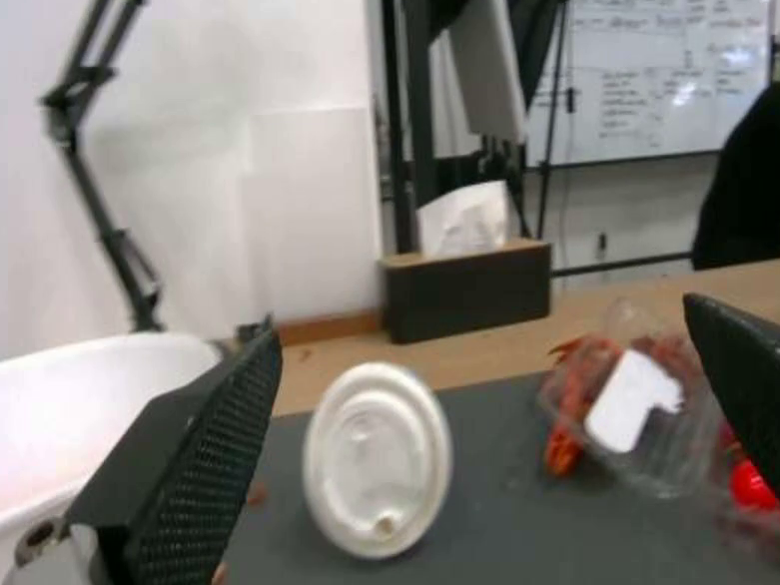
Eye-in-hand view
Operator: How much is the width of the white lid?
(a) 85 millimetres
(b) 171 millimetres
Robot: (a) 85 millimetres
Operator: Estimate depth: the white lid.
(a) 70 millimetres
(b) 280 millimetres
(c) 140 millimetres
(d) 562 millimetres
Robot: (b) 280 millimetres
